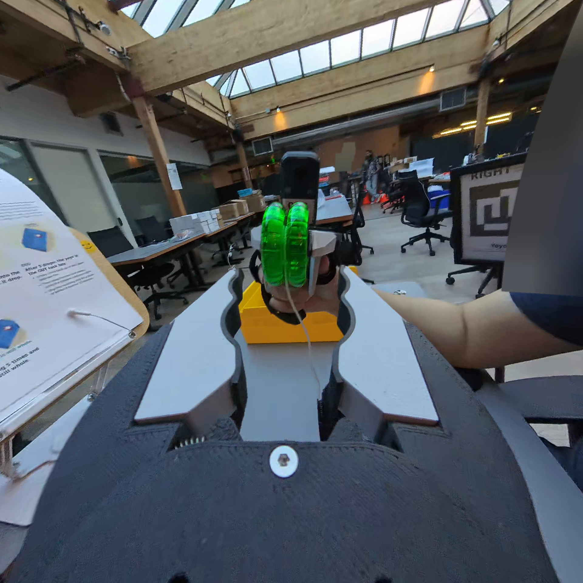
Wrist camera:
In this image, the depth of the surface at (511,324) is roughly 0.315 m.
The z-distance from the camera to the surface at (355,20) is 3.198 m.
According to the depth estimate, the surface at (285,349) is 0.545 m from the camera.
